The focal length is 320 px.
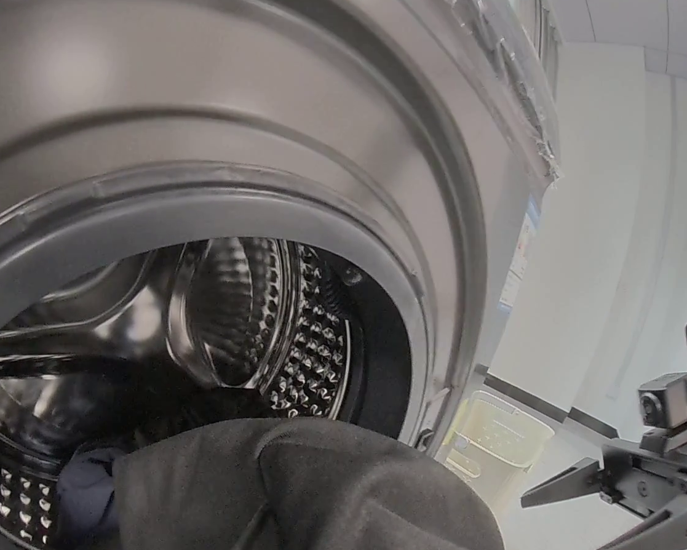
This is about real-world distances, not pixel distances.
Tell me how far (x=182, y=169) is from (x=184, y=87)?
0.025m

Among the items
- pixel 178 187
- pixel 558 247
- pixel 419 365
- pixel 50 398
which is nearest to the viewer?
pixel 178 187

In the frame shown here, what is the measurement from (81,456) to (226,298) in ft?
0.908

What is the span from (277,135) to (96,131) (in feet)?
0.187

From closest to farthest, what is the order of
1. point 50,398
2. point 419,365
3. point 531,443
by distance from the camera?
1. point 419,365
2. point 50,398
3. point 531,443

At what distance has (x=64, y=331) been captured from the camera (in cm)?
26.6

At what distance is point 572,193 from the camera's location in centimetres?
207.9

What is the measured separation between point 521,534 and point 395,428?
96.5 centimetres

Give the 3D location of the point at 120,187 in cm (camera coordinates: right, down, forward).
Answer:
(-5.6, -2.5, 7.1)

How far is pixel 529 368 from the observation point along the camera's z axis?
7.094 feet

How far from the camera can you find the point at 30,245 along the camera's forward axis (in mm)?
55

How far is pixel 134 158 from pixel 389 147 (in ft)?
0.343

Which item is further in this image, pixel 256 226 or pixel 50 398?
pixel 50 398

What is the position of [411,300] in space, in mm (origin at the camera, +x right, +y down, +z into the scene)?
(38, 14, 177)

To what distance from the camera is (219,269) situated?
41.9cm

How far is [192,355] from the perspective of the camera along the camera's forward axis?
375 millimetres

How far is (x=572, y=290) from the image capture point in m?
2.043

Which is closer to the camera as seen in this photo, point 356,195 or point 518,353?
point 356,195

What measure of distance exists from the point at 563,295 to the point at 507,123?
2381 mm

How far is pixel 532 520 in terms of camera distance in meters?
0.796

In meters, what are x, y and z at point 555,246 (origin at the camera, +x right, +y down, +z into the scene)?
(1.522, -0.251, 2.142)

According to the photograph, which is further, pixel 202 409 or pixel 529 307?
pixel 529 307

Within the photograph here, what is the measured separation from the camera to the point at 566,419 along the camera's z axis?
79.41 inches
